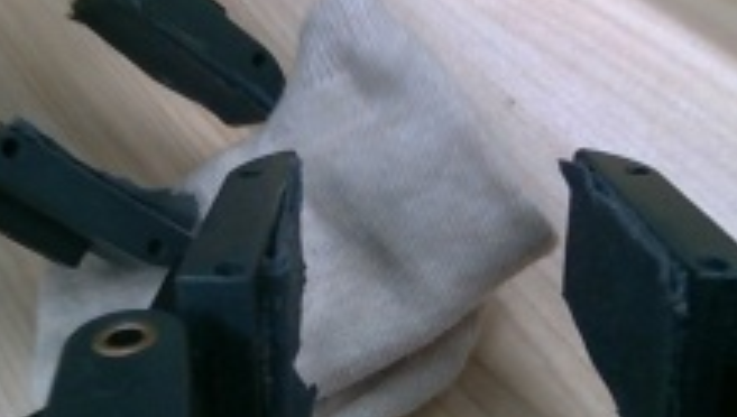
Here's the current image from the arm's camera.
> Need depth of the surface at (55, 220) from the camera. Use centimetres. Format: JSON
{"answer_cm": 11.9}
> Is the gap between the camera and the surface at (368, 290) smaller than 22cm? Format: JSON
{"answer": true}
> Which sits in front relative to the camera, the surface at (647, 82) or the surface at (116, 82)? Format: JSON
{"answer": "surface at (647, 82)"}
> Depth-wise, which is further back, the surface at (735, 193) or the surface at (348, 327)? Format: JSON
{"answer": "surface at (735, 193)"}
> Now find how far the surface at (735, 193) is from the surface at (116, 82). Use centimetres. Format: JSON
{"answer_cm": 14.2}
